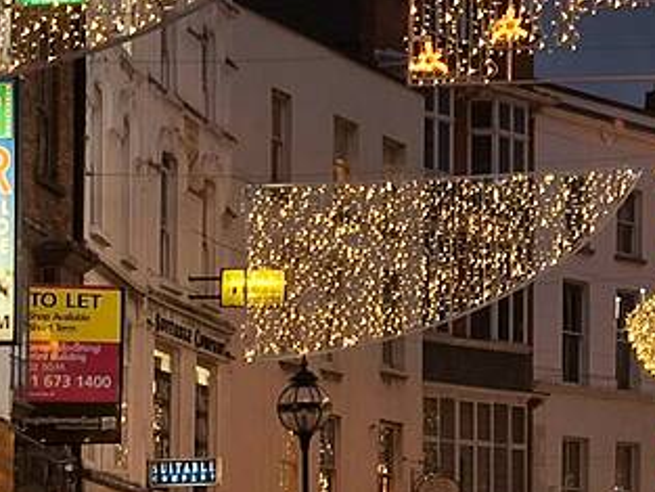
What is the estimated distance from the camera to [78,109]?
1399 inches

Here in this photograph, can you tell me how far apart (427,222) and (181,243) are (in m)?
4.20

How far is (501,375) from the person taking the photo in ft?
193

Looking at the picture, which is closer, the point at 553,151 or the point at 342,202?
the point at 342,202

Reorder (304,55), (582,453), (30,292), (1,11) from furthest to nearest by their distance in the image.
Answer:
(582,453) → (304,55) → (30,292) → (1,11)

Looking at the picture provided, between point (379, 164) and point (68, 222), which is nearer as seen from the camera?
point (68, 222)

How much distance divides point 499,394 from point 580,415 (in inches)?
130

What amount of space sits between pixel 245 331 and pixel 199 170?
2.63 meters

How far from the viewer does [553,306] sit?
60897 millimetres

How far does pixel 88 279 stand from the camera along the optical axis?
37123mm

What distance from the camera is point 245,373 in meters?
47.9

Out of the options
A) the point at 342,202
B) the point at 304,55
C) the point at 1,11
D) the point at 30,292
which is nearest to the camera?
the point at 1,11

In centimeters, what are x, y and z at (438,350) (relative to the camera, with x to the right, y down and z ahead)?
(211, 199, 5712)

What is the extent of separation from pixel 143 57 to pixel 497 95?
1899 centimetres

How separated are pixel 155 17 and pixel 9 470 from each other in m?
13.4

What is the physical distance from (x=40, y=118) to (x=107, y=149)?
15.5 ft

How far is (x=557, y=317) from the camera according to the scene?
2404 inches

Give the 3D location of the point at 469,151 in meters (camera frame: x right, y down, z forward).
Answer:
(2.80, -1.85, 59.11)

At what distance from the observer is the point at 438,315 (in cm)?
4880

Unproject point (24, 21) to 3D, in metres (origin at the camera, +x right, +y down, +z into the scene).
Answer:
(-2.14, -1.58, 21.14)

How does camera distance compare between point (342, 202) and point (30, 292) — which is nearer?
point (30, 292)

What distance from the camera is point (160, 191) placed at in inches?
1672

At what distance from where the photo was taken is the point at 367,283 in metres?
44.1
